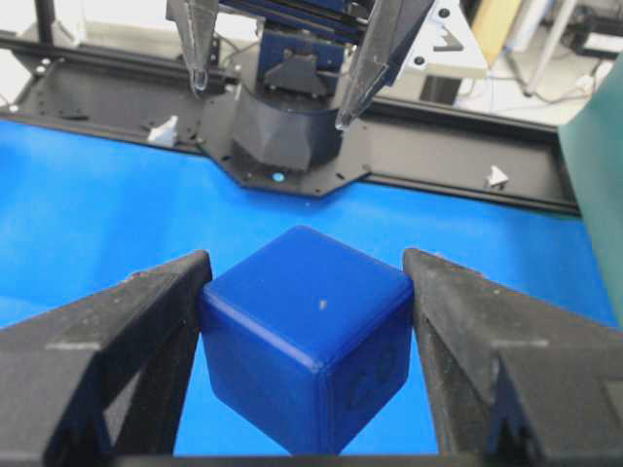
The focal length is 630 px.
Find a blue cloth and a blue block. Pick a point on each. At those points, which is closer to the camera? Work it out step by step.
Blue cloth: pixel (95, 209), depth: about 61.8 cm
Blue block: pixel (306, 323), depth: about 13.5 cm
Compare the depths: 13.5 < 61.8
Closer to the camera: blue block
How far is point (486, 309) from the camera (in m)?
0.105
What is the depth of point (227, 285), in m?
0.145
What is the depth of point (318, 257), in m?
0.153
